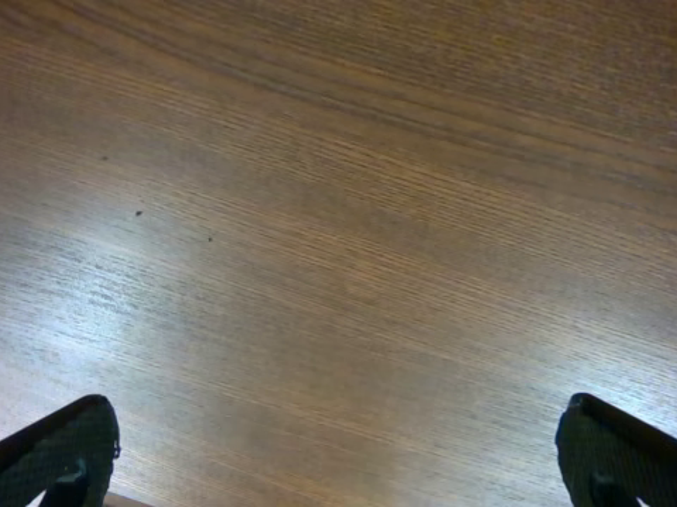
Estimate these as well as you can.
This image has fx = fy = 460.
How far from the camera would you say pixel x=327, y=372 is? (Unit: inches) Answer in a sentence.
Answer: Relative to the camera, pixel x=327, y=372 sits at a depth of 10.4 in.
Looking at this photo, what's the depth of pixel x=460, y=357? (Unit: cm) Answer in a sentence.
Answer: In this image, the depth of pixel x=460, y=357 is roughly 24.9 cm.
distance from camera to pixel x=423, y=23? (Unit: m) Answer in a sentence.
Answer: From where the picture was taken, pixel x=423, y=23 is about 0.197 m away.
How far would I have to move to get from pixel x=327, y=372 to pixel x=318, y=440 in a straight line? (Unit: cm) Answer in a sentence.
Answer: The segment joining pixel x=327, y=372 and pixel x=318, y=440 has a length of 5.1 cm.
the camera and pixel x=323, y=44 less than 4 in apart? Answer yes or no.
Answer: No.
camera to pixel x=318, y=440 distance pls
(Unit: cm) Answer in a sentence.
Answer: Seen from the camera, pixel x=318, y=440 lies at a depth of 28.4 cm.
